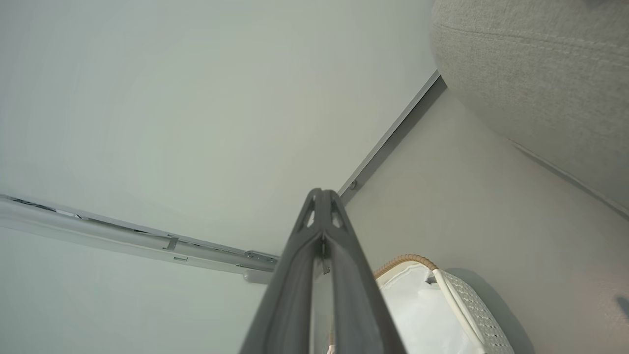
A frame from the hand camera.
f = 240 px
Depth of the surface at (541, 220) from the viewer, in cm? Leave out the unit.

38.3

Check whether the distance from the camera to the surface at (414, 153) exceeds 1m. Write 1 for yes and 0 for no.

0

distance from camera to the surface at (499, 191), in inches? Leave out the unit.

17.9

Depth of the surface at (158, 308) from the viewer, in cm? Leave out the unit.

58.1

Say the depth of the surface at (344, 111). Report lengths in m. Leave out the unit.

0.630

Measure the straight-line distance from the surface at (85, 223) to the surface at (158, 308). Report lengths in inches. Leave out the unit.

12.1

